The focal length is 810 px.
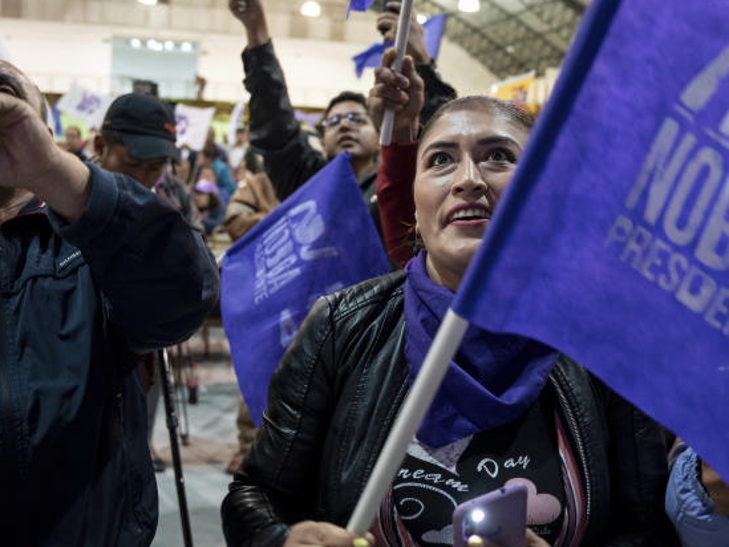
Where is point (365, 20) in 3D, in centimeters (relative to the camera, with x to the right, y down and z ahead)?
(5, -807, 2546)

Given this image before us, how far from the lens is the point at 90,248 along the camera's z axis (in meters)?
1.31

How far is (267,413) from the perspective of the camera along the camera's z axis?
1424mm

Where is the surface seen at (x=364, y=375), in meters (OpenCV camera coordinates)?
(0.00, 0.17, 1.39)

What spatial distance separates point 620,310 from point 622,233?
0.09 metres

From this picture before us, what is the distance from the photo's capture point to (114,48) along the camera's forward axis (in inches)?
954

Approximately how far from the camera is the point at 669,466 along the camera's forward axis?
141cm

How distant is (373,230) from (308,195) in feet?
0.74

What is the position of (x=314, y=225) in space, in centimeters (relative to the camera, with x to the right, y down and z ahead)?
(-15, -15, 245)

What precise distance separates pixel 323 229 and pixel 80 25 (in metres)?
24.4

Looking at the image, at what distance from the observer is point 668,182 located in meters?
0.82

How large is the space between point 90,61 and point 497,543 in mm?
25479

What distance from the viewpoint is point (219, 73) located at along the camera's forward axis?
80.6 feet

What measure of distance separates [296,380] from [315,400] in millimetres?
48

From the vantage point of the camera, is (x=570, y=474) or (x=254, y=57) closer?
(x=570, y=474)

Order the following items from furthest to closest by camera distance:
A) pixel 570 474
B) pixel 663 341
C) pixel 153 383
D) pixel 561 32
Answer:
pixel 561 32 → pixel 153 383 → pixel 570 474 → pixel 663 341

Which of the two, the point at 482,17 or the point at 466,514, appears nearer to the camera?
the point at 466,514

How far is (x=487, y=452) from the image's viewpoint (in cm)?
132

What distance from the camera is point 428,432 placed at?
1.32 meters

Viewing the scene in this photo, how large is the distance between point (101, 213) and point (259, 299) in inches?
46.2

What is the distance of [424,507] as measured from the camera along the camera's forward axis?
130cm

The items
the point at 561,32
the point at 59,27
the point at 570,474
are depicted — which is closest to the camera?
the point at 570,474

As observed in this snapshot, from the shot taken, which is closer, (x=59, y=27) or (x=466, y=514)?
(x=466, y=514)
